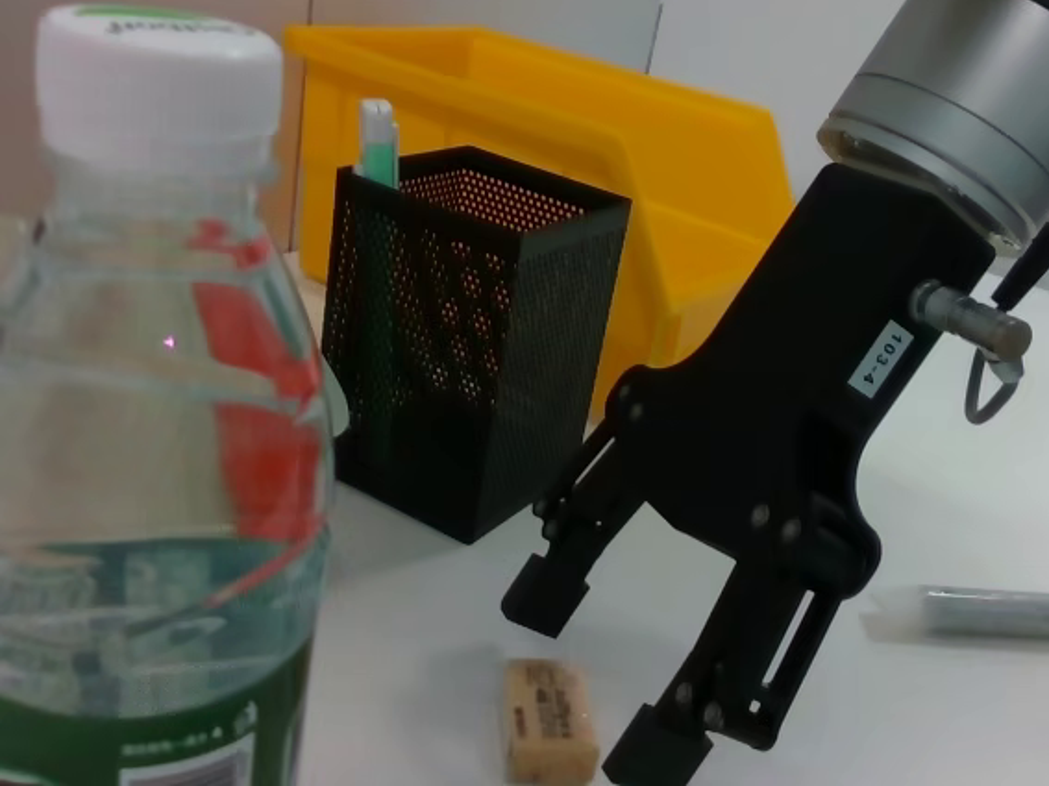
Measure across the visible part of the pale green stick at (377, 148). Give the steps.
Real size ≈ 2.5 cm
Endpoints: (377, 100), (377, 182)
Size in pixels = 182 - 100 = 82 px
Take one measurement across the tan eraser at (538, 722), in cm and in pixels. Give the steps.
Real size ≈ 2.2 cm
Endpoints: (504, 722), (591, 722)
Size in pixels = 591 - 504 = 87 px
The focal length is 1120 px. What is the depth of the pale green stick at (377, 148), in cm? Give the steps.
Depth = focal length × real size / size in pixels = 1120 × 2.5 / 82 = 34.1 cm
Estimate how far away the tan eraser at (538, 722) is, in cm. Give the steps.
Depth = focal length × real size / size in pixels = 1120 × 2.2 / 87 = 28.3 cm
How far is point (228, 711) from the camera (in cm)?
18.1
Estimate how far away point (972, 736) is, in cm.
33.1
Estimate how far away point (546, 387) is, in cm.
37.9
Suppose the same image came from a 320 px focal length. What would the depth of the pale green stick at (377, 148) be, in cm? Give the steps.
Depth = focal length × real size / size in pixels = 320 × 2.5 / 82 = 9.8 cm
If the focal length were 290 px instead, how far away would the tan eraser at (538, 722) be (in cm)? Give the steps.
Depth = focal length × real size / size in pixels = 290 × 2.2 / 87 = 7.3 cm
